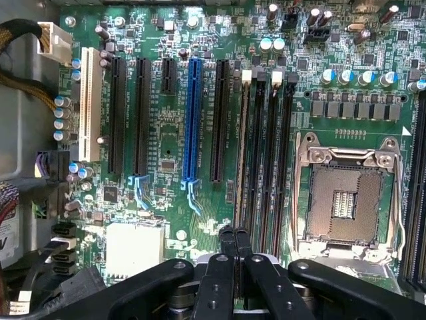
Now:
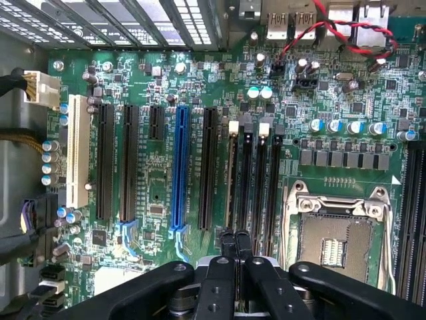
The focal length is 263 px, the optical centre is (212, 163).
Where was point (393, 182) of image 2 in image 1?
[404, 133]
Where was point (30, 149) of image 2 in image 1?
[43, 105]
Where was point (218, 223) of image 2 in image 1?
[230, 176]
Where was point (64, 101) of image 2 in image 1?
[76, 58]
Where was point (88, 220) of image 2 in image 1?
[99, 176]
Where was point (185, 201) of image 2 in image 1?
[197, 155]
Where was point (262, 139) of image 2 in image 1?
[274, 90]
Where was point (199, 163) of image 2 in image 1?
[211, 117]
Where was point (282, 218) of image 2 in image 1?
[294, 170]
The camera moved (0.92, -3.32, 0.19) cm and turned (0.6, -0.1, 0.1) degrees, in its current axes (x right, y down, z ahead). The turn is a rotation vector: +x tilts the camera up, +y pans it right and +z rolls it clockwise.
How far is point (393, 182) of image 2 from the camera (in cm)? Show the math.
Same point in image 1: (404, 133)
Lens distortion: small
With the camera's turn undone = (404, 133) rotated by (-0.6, 0.1, -0.1) degrees = (404, 135)
Disparity in y = 135 - 182 = -47 px
Pixels from centre = 135 - 163 = -28 px
Depth = (focal length · move down - pixels from centre · move ahead) / disparity = (263 · (-3.32) - (-28) · 0.19) / (-47) = (-873.16 - (-5.32)) / (-47) = -867.84 / (-47) = 18.5 cm
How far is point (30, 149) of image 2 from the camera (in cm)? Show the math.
Same point in image 1: (43, 105)
Lens distortion: small
With the camera's turn undone = (43, 105) rotated by (-0.6, 0.1, -0.1) degrees = (44, 108)
Disparity in y = 108 - 149 = -41 px
Pixels from centre = 108 - 163 = -55 px
Depth = (focal length · move down - pixels from centre · move ahead) / disparity = (263 · (-3.32) - (-55) · 0.19) / (-41) = (-873.16 - (-10.45)) / (-41) = -862.71 / (-41) = 21.0 cm
